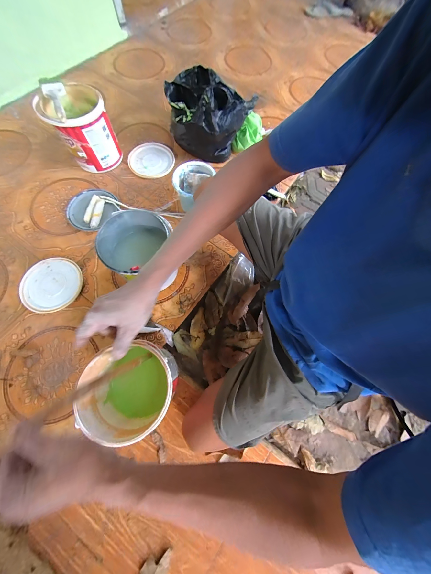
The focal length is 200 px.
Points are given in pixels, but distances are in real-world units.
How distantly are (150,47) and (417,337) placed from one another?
5.729 ft

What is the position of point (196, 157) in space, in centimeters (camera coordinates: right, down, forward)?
(-8.0, -53.9, 82.1)

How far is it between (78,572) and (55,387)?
1.308 feet

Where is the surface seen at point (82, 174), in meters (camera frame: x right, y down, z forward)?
(-0.521, -0.442, 0.777)

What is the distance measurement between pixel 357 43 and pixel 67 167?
1778 millimetres

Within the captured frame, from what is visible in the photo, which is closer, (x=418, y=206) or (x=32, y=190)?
(x=418, y=206)

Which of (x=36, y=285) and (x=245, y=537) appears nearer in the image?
(x=245, y=537)

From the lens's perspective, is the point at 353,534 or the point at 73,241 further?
the point at 73,241

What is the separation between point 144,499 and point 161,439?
1.297 feet

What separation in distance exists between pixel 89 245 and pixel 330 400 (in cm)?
79.8

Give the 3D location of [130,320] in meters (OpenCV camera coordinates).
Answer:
(-0.112, 0.044, 0.261)

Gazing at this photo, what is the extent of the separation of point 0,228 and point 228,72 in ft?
4.089

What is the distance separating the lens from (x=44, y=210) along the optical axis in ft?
2.363

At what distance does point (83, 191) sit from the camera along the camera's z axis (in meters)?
0.749

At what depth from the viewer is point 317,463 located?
1.770 feet

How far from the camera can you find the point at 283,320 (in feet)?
1.375

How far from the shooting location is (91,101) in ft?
2.326

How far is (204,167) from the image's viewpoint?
660 millimetres

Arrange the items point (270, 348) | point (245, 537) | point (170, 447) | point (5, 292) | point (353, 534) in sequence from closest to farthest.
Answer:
point (353, 534) → point (245, 537) → point (270, 348) → point (170, 447) → point (5, 292)

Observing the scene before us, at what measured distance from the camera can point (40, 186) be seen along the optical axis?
75.0cm

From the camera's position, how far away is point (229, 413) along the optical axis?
1.349 ft

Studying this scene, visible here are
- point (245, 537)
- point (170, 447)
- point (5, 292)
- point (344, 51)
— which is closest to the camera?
point (245, 537)

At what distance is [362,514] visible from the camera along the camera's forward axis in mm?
157
